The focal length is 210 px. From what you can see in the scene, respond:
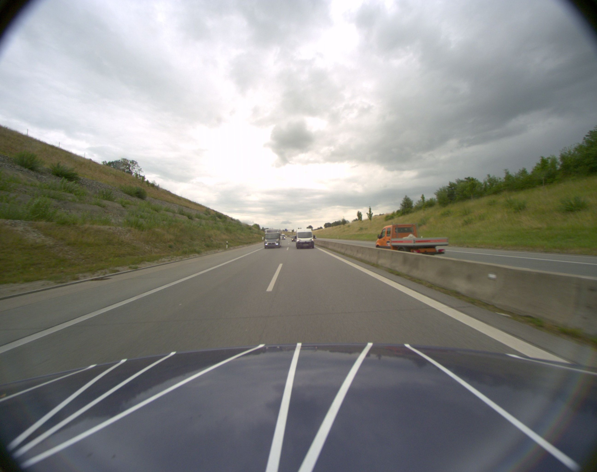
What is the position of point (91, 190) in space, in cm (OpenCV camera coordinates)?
(-2796, -647, 2816)

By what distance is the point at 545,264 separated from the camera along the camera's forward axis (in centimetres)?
1036

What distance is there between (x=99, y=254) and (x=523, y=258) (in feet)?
84.3

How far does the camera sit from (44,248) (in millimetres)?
10409

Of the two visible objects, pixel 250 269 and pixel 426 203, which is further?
pixel 426 203

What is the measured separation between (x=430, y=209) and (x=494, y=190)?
15.6 meters

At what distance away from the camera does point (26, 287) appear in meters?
7.37

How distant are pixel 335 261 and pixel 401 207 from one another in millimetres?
57121

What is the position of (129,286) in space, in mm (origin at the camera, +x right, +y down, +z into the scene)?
(-6439, 1814, 7939)

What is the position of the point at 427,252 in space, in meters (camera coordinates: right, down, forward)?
(6.66, 0.76, 10.91)

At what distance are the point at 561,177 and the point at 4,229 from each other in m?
51.5

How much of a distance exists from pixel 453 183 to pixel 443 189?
6.77 ft

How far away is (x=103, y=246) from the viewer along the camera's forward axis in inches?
529

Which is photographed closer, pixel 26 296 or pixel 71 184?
pixel 26 296

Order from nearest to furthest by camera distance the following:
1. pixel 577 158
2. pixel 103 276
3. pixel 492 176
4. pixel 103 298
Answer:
pixel 103 298
pixel 103 276
pixel 577 158
pixel 492 176

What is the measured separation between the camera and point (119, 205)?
89.2 ft

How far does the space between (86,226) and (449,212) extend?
154ft

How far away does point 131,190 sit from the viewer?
36762 millimetres

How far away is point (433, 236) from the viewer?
10.9m

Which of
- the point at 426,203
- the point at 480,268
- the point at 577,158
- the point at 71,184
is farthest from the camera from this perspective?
the point at 426,203

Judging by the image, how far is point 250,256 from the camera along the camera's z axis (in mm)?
18226

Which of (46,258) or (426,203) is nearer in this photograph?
(46,258)

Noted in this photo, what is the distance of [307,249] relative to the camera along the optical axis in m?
24.7
